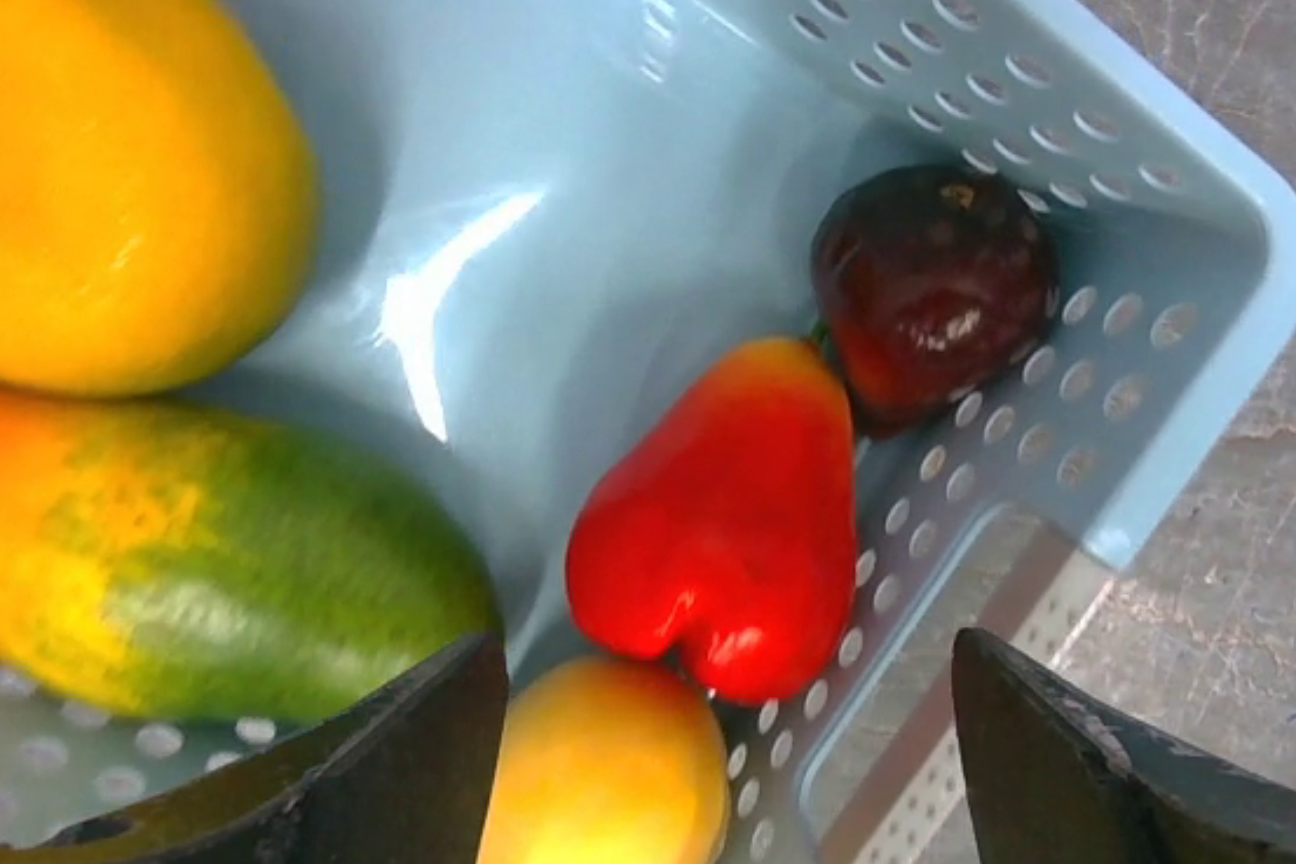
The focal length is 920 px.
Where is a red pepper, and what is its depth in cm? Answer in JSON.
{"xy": [711, 546], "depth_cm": 17.6}
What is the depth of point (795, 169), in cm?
20.8
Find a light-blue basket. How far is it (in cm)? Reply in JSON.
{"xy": [587, 165], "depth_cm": 20.3}
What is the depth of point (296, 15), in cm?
18.7
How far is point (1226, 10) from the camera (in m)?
0.213
